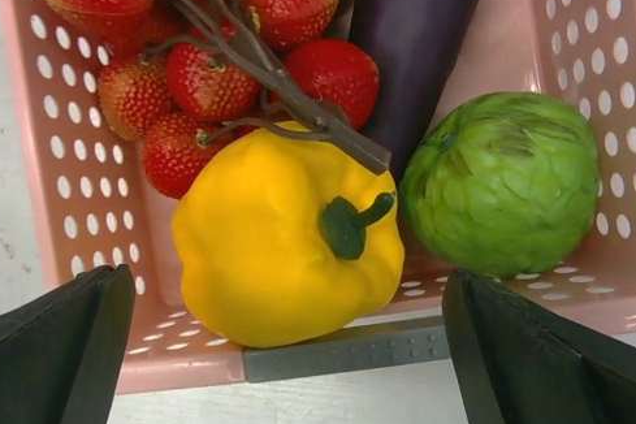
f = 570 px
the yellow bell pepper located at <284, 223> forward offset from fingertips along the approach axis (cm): 2.2
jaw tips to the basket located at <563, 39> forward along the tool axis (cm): 11.2
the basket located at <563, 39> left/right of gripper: right
